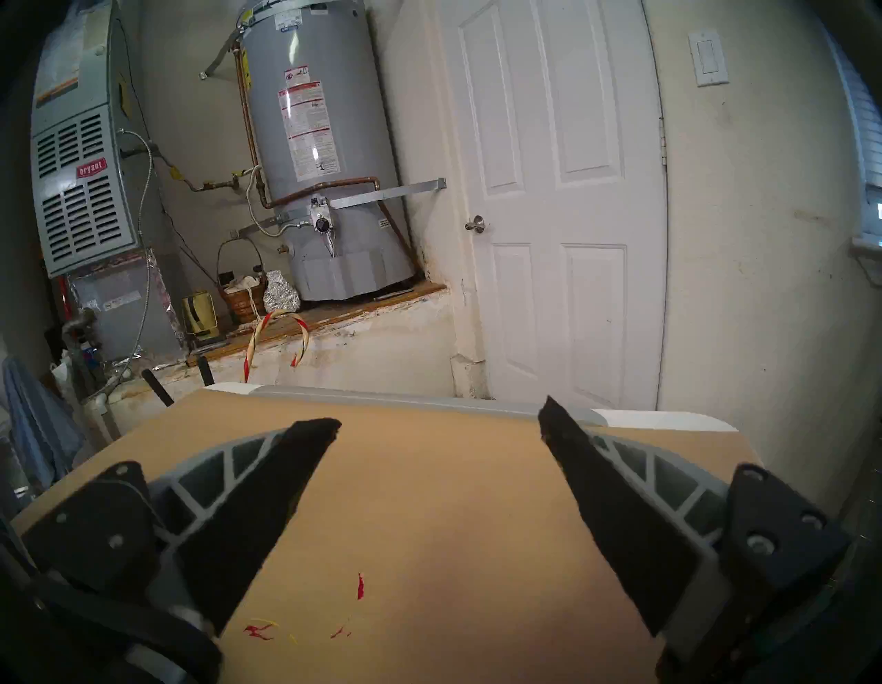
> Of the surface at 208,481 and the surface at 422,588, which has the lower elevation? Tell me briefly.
It's the surface at 422,588.
